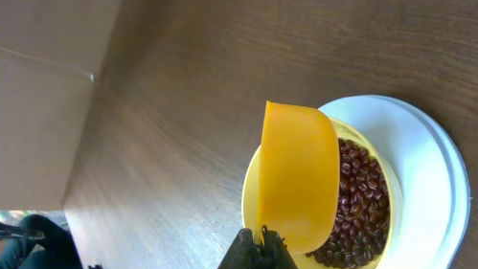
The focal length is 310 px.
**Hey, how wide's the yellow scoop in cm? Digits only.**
3.2

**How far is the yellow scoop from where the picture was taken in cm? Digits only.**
12.3

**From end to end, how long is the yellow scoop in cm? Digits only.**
5.9

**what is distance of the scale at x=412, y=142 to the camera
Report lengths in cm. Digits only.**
20.7

